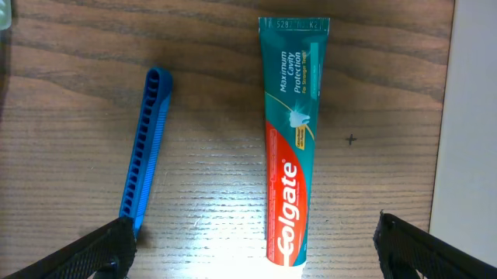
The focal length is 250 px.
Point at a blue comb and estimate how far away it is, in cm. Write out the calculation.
Position in the image: (154, 103)
Edges: (133, 149), (157, 154)
Size in the image = √((157 − 133)² + (154 − 149)²) = 25 px
Actual size ≈ 1.2 cm
Depth = focal length × actual size / size in the image = 250 × 1.2 / 25 = 12.0 cm
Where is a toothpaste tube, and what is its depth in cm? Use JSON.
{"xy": [293, 37], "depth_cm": 11.9}
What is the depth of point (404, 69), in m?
0.13
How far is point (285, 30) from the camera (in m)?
0.12
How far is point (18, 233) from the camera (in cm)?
13.9
